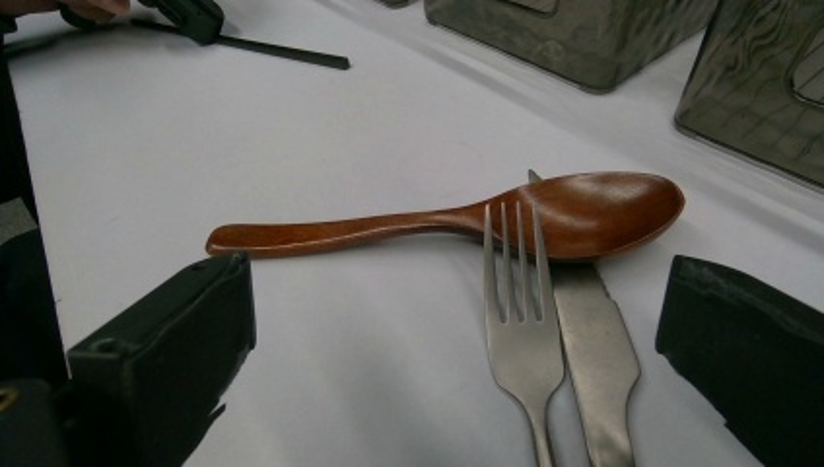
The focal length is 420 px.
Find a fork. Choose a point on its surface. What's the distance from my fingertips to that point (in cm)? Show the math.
Where the fingertips would meet: pixel (444, 258), depth: about 11.2 cm
Fork: pixel (521, 325), depth: about 14.1 cm
Forward = object depth - fingertip depth = 14.1 - 11.2 = 2.9 cm
Right of the fingertips: about 2.8 cm
Down from the fingertips: about 2.4 cm
Distance = sqrt(forward^2 + right^2 + down^2) = sqrt(2.9^2 + 2.8^2 + 2.4^2) = 4.7 cm
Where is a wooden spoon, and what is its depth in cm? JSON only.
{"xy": [605, 209], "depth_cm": 14.5}
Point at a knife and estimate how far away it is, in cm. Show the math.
Position in the image: (599, 351)
Opposite edges: (568, 370), (634, 355)
Span in the image = sqrt((634 - 568)^2 + (370 - 355)^2) = 68 px
Real span: about 2.1 cm
Depth = focal length * real span / span in the image = 420 * 2.1 / 68 = 13.0 cm
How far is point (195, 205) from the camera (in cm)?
20.7
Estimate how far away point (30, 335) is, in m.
0.262
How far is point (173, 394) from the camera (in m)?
0.061
